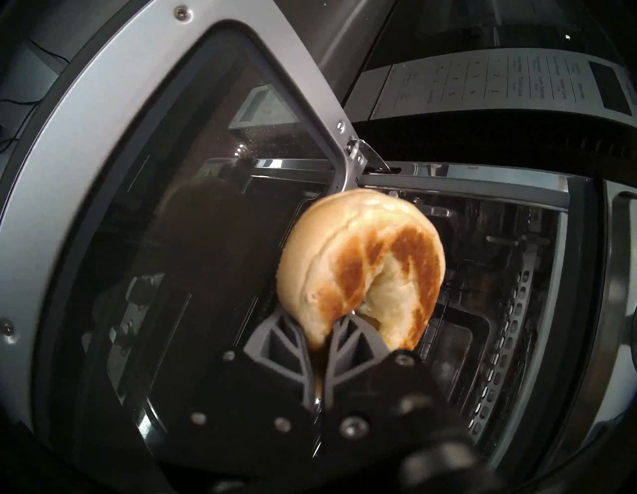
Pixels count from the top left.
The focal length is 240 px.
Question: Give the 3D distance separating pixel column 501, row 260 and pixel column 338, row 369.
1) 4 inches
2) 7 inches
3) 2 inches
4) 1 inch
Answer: 2

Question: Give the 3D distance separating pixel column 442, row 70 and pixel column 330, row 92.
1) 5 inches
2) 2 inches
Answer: 1

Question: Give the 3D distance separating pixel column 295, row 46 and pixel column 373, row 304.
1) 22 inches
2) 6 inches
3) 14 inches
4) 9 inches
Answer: 2

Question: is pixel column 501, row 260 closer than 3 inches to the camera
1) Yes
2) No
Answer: 2

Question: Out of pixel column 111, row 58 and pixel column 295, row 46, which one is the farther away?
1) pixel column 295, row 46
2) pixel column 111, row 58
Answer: 1

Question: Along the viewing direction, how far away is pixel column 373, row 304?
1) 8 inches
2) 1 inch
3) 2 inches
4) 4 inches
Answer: 4

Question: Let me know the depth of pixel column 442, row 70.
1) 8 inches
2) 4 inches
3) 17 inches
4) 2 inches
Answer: 1

